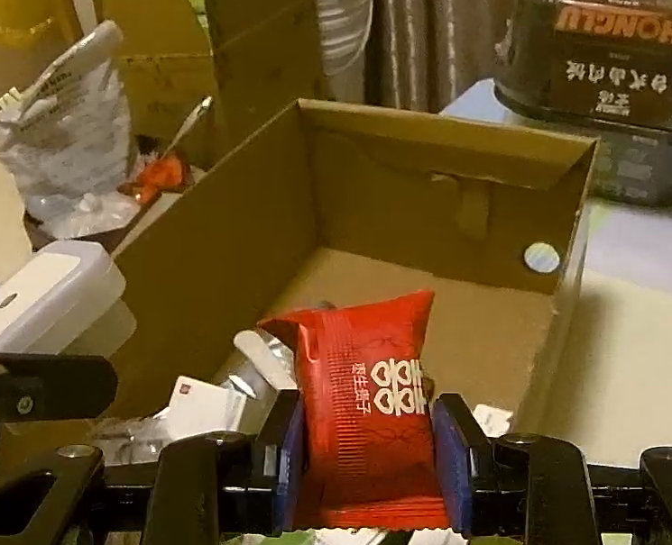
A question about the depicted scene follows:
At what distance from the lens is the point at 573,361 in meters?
0.422

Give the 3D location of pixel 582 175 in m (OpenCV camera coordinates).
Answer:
(0.151, -0.059, 0.394)

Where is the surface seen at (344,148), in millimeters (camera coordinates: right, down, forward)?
(5, -87, 471)

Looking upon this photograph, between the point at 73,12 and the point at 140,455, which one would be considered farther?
the point at 73,12

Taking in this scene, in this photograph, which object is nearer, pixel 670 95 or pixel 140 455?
pixel 140 455

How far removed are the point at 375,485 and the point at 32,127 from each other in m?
1.078

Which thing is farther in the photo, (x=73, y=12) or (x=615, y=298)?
(x=73, y=12)

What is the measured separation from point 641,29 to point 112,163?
36.39 inches

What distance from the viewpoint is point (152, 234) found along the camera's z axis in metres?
0.361

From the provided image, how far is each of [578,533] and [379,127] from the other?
39.7 cm

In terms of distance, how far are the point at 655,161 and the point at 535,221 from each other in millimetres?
154

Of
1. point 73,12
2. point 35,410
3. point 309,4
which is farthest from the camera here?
point 309,4

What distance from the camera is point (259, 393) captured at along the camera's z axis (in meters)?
0.348

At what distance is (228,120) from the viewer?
3.963 feet

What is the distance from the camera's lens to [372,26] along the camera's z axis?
5.443 feet

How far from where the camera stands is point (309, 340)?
147 mm

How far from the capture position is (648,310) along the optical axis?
1.467ft

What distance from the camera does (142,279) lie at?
35.9 cm

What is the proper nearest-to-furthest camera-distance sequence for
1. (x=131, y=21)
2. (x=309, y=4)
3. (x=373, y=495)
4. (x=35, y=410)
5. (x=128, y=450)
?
(x=373, y=495) → (x=35, y=410) → (x=128, y=450) → (x=131, y=21) → (x=309, y=4)

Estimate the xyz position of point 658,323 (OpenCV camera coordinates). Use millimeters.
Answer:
(226, 38, 436)

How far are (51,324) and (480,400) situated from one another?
0.948 ft

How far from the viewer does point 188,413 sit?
315 millimetres

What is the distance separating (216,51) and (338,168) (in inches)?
28.97
